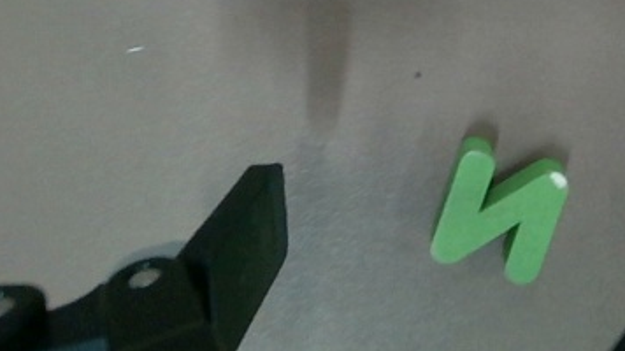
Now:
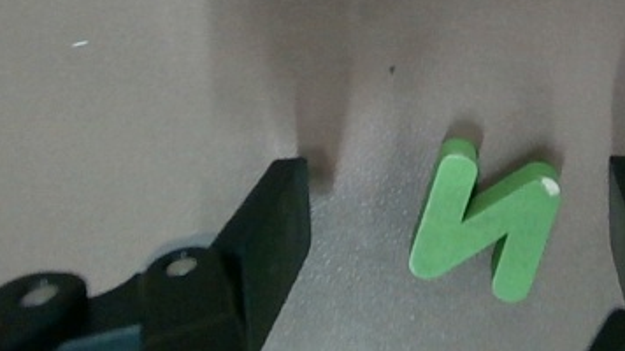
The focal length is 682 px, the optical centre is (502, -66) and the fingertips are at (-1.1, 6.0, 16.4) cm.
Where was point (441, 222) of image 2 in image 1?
[461, 212]
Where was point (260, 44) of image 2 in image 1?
[271, 45]
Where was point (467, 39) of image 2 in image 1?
[483, 46]
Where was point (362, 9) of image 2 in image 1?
[377, 15]
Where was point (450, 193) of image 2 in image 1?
[469, 187]
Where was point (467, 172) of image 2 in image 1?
[485, 168]
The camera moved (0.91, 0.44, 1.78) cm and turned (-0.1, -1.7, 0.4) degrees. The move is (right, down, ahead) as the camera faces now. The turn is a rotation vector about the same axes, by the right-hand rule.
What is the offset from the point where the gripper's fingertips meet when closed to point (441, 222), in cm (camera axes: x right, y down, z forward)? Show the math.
Same point in image 1: (461, 212)
Lens distortion: small
With the camera's turn undone = (461, 212) rotated by (0.1, 1.7, -0.4) degrees = (483, 210)
Shift in x = 483 - 441 = 42 px
Pixels from centre = 483 - 502 = -19 px
Depth = (focal length * move right - pixels from centre * move ahead) / shift = (682 * 0.91 - (-19) * 1.78) / 42 = (620.62 - (-33.82)) / 42 = 654.44 / 42 = 15.6 cm
Right of the camera = (x - centre x) * depth / focal length = (441 - 502) * 15.6 / 682 = -1.4 cm
Down from the camera = (y - centre y) * depth / focal length = (222 - (-66)) * 15.6 / 682 = 6.6 cm
Offset = (right, down, depth) - fingertips = (-1.4, 6.6, 15.6) - (-1.1, 6.0, 16.4) = (-0.3, 0.6, -0.8) cm
Would closing now pinch that exact spot? yes
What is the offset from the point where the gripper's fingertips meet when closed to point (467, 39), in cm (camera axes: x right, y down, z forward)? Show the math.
Same point in image 1: (483, 46)
Lens distortion: small
With the camera's turn undone = (483, 46) rotated by (0.1, 1.7, -0.4) degrees = (504, 45)
Shift in x = 504 - 467 = 37 px
Pixels from centre = 504 - 502 = 2 px
Depth = (focal length * move right - pixels from centre * move ahead) / shift = (682 * 0.91 - 2 * 1.78) / 37 = (620.62 - 3.56) / 37 = 617.06 / 37 = 16.7 cm
Right of the camera = (x - centre x) * depth / focal length = (467 - 502) * 16.7 / 682 = -0.9 cm
Down from the camera = (y - centre y) * depth / focal length = (39 - (-66)) * 16.7 / 682 = 2.6 cm
Offset = (right, down, depth) - fingertips = (-0.9, 2.6, 16.7) - (-1.1, 6.0, 16.4) = (0.2, -3.4, 0.3) cm
Would closing now pinch that exact spot? no
